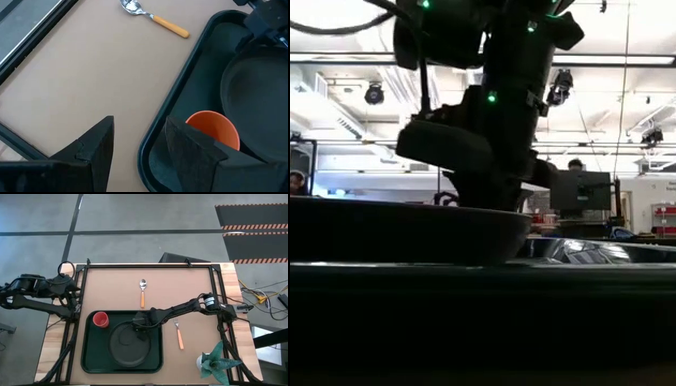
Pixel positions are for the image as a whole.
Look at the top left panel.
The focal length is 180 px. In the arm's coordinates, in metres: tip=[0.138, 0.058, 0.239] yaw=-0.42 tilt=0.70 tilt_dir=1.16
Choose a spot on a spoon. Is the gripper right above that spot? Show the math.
Spoon: pixel (170, 26)
Going straight down, the gripper lands at: (131, 148)
Offset right in the picture ~ 0.096 m
Offset up in the picture ~ 0.271 m
Picture right, in the arm's axes = (cos(yaw), sin(yaw)) = (cos(-0.42), sin(-0.42)) = (0.913, -0.408)
Picture up, in the arm's axes = (-sin(yaw), cos(yaw)) = (0.408, 0.913)
Move = offset right * picture right + offset up * picture up = 0.096 * (0.913, -0.408) + 0.271 * (0.408, 0.913) = (0.198, 0.208) m
Goal = tip + move = (0.138, 0.058) + (0.198, 0.208) = (0.336, 0.266) m
Distance to move = sqrt(0.198**2 + 0.208**2) = 0.287 m
Lined up (within 0.02 m)? 0.287 >= 0.02, so no
